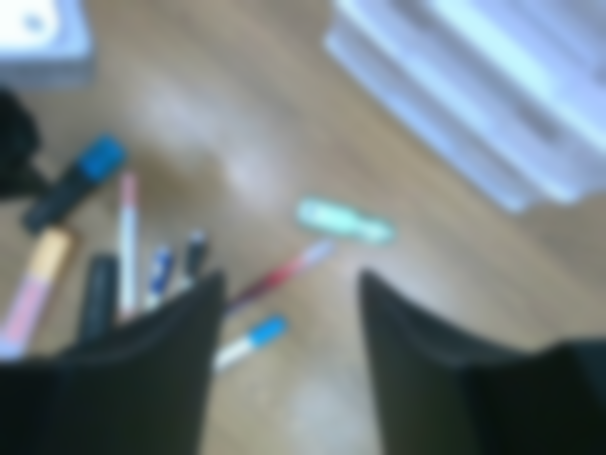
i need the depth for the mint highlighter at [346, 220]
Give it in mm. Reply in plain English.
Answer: From the look of it, the mint highlighter at [346, 220] is 318 millimetres from the camera.
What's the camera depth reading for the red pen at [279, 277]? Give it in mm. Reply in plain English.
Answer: Seen from the camera, the red pen at [279, 277] lies at a depth of 320 millimetres.
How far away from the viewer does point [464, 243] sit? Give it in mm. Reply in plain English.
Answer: From the lens, point [464, 243] is about 331 millimetres away.
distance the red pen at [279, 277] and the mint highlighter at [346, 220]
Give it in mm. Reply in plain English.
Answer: In the real scene, the red pen at [279, 277] and the mint highlighter at [346, 220] are separated by 75 millimetres, point to point.
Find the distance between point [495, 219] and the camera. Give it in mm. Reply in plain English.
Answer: The range from the camera to point [495, 219] is 332 millimetres.
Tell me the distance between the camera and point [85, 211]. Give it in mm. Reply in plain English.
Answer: The distance from the camera to point [85, 211] is 329 millimetres.
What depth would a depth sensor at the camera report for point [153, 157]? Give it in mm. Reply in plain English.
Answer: The range from the camera to point [153, 157] is 332 millimetres.
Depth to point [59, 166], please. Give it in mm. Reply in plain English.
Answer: Measured from the camera, point [59, 166] is 331 millimetres away.
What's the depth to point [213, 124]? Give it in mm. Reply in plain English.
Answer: Point [213, 124] lies at roughly 334 millimetres from the camera.
